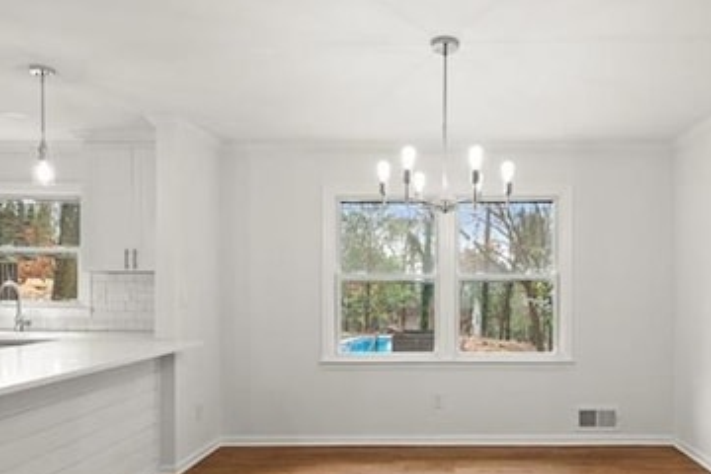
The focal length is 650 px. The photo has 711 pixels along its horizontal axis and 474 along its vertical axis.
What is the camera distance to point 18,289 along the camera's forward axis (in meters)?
5.67

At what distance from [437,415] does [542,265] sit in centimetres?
151

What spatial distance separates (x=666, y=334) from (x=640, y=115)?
71.8 inches

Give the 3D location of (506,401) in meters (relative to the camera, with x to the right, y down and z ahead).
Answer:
(1.23, 1.34, 5.06)

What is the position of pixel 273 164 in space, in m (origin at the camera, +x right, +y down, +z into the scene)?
(-0.64, -0.57, 5.46)

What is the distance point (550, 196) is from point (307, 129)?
78.6 inches

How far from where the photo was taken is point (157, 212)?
467cm

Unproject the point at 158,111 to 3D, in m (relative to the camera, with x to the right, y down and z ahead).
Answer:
(-1.27, -0.81, 4.60)

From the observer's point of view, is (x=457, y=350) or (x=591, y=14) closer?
(x=591, y=14)

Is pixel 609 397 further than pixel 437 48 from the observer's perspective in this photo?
Yes

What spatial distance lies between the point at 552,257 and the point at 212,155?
2.85 m

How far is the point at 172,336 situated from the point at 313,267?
48.7 inches

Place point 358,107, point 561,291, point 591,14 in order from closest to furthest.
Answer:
1. point 591,14
2. point 358,107
3. point 561,291

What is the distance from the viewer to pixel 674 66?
3.33 meters

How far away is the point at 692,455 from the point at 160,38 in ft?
14.4

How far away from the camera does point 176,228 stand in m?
4.73

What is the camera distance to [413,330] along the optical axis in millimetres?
5318

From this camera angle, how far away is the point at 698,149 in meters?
4.53

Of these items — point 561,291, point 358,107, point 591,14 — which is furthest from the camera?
point 561,291

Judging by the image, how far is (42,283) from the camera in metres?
5.70

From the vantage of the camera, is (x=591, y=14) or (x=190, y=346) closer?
(x=591, y=14)

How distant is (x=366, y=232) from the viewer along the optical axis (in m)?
5.44

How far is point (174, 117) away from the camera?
4709 millimetres
